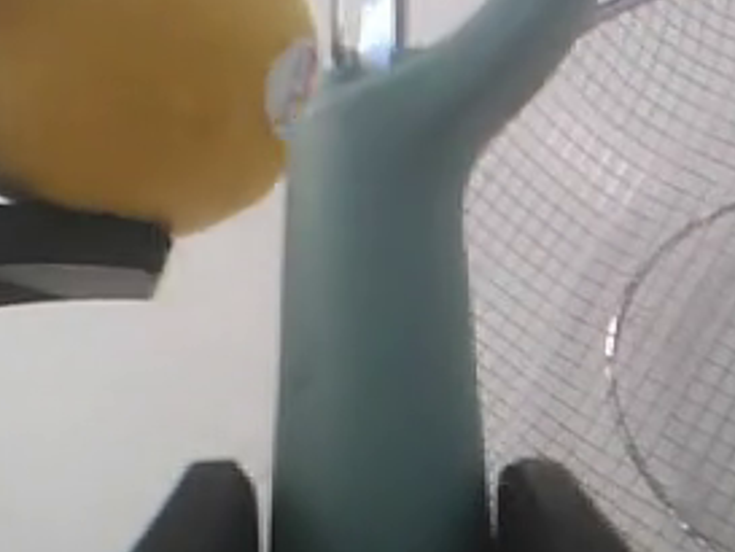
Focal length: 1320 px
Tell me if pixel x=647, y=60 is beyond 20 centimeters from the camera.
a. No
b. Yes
b
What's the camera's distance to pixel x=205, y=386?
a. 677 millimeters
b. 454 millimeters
b
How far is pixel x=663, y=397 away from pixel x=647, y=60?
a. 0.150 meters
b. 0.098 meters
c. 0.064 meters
b
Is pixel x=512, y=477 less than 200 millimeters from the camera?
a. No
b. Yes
b
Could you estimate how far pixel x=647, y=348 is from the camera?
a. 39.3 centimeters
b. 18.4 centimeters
a
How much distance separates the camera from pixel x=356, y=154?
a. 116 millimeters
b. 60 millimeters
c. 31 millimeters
a
